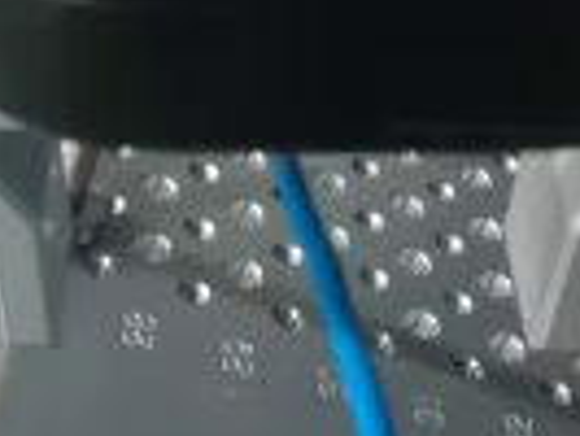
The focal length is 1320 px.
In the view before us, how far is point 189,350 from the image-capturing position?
0.25m

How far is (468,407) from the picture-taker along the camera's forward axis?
269 mm

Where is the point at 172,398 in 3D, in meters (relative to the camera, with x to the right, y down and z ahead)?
(-0.021, 0.033, 0.240)

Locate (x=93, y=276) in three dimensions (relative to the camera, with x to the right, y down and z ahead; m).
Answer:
(-0.038, 0.012, 0.257)

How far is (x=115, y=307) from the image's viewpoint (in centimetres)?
25.3

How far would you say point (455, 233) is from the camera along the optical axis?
31.4 cm

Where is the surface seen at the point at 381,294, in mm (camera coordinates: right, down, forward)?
(20, 16, 285)

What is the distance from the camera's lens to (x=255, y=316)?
266 mm

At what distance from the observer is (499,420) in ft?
0.88

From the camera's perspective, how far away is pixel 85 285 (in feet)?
0.83

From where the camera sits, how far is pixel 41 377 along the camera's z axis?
0.23 metres

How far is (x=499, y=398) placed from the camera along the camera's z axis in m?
0.27
